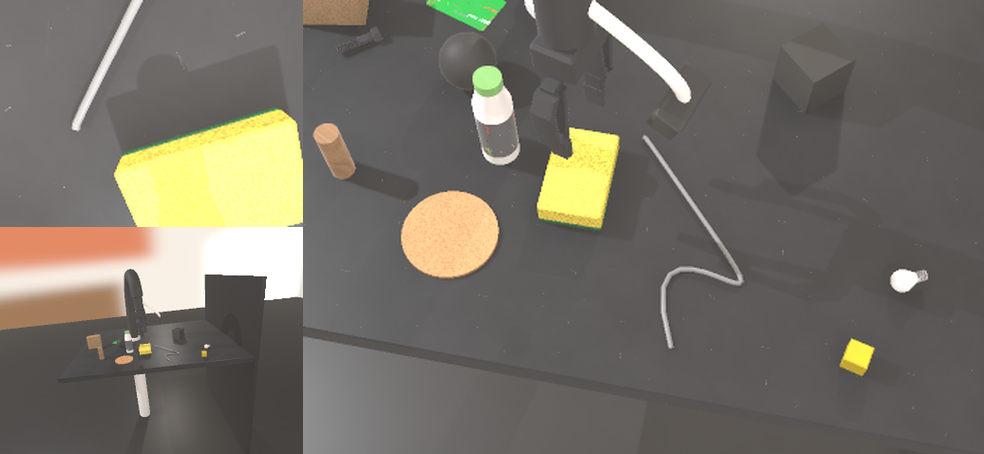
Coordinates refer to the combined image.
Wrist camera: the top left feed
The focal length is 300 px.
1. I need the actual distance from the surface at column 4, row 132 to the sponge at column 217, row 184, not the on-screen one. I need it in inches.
5.6 inches
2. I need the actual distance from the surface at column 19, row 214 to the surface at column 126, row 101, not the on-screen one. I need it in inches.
4.7 inches
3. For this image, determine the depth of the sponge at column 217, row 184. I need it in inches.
6.7 inches
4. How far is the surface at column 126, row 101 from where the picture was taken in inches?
7.7 inches
